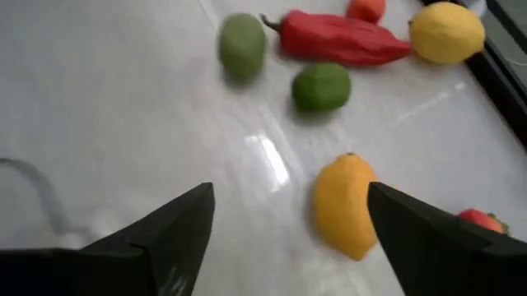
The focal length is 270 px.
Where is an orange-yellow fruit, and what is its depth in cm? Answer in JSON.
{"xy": [346, 204], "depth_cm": 20.0}
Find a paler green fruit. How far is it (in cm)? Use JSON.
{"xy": [241, 45], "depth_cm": 23.2}
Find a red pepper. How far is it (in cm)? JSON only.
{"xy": [342, 37], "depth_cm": 25.0}
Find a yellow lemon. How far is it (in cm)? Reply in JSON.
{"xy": [448, 32], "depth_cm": 24.9}
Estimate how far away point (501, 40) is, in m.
0.278
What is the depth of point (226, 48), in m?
0.235
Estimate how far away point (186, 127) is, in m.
0.248
